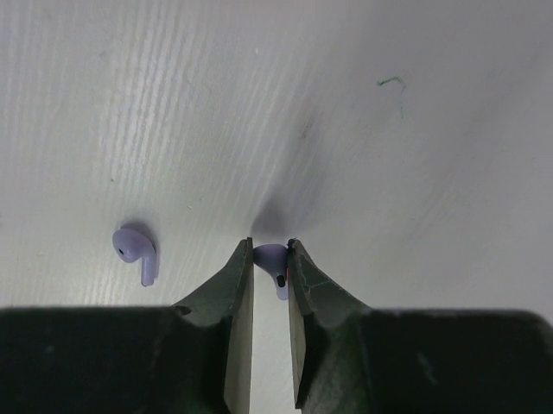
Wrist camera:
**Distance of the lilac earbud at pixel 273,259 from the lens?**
Roughly 5.6 in from the viewpoint.

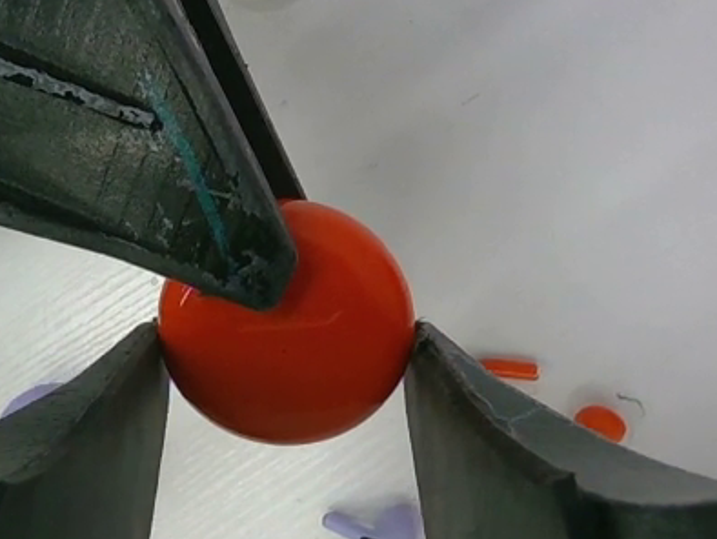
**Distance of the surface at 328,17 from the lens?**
Roughly 11.0 in from the viewpoint.

